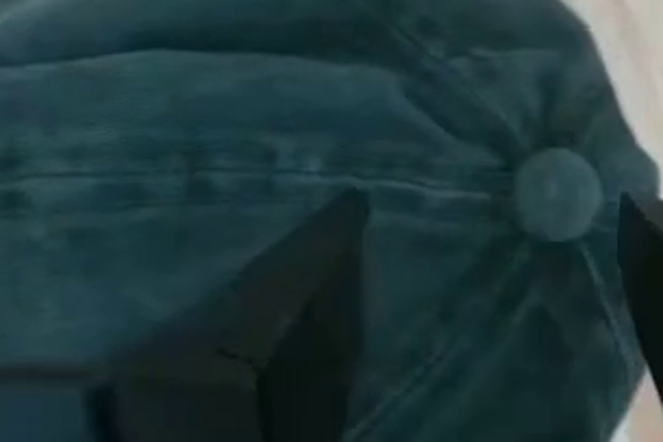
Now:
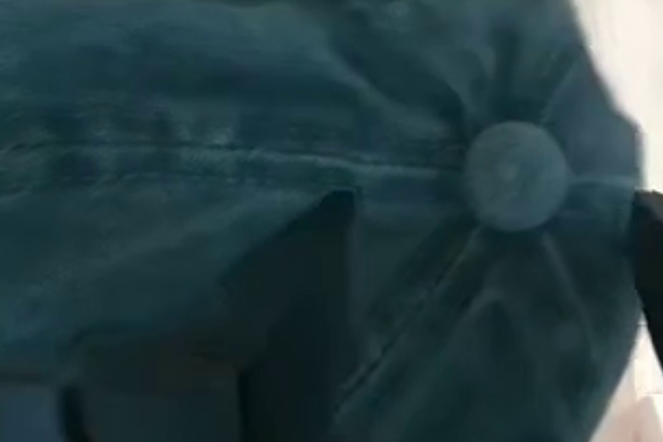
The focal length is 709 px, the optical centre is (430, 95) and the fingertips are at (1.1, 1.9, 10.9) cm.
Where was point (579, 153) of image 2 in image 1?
[610, 175]
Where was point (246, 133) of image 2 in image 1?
[333, 163]
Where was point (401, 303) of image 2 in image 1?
[461, 306]
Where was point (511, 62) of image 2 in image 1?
[553, 102]
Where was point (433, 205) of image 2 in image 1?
[487, 223]
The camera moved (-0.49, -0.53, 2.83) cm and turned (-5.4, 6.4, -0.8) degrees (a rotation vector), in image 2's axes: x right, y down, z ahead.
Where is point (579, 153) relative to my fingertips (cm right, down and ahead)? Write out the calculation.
Same point in image 1: (610, 175)
Lens distortion: small
With the camera's turn undone = (610, 175) rotated by (5.4, -6.4, 0.8) degrees = (526, 109)
Disparity in x = 526 - 579 = -53 px
Pixels from centre = 526 - 430 = 96 px
Depth = (focal length * move right - pixels from centre * move ahead) / disparity = (709 * (-0.49) - 96 * 2.83) / (-53) = (-347.41 - 271.68) / (-53) = -619.09 / (-53) = 11.7 cm
Right of the camera = (x - centre x) * depth / focal length = (579 - 430) * 11.7 / 709 = 2.5 cm
Down from the camera = (y - centre y) * depth / focal length = (153 - 95) * 11.7 / 709 = 1.0 cm
Offset = (right, down, depth) - fingertips = (2.5, 1.0, 11.7) - (1.1, 1.9, 10.9) = (1.4, -0.9, 0.8) cm
Between the fingers? maybe
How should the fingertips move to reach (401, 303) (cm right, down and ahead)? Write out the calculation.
Same point in image 1: (461, 306)
Lens distortion: small
With the camera's turn undone = (461, 306) rotated by (5.4, -6.4, 0.8) degrees = (379, 235)
Disparity in y = 235 - 303 = -68 px
Pixels from centre = 235 - 95 = 140 px
Depth = (focal length * move down - pixels from centre * move ahead) / disparity = (709 * (-0.53) - 140 * 2.83) / (-68) = (-375.77 - 396.2) / (-68) = -771.97 / (-68) = 11.4 cm
Right of the camera = (x - centre x) * depth / focal length = (401 - 430) * 11.4 / 709 = -0.5 cm
Down from the camera = (y - centre y) * depth / focal length = (303 - 95) * 11.4 / 709 = 3.3 cm
Offset = (right, down, depth) - fingertips = (-0.5, 3.3, 11.4) - (1.1, 1.9, 10.9) = (-1.6, 1.4, 0.5) cm
Between the fingers? maybe
